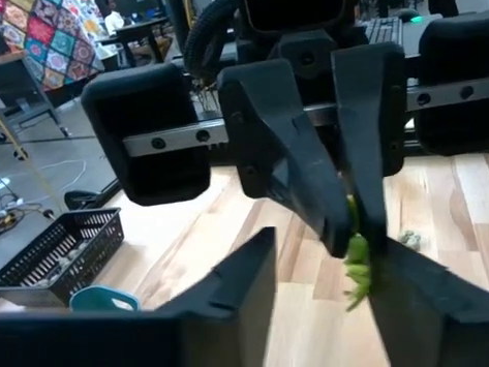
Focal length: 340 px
I need to move sideways to line up with the lime green spider decoration located at 358,266, and the move is 0.4 in right.
Along the camera's viewing axis, the lime green spider decoration located at 358,266 is 3.7 in out.
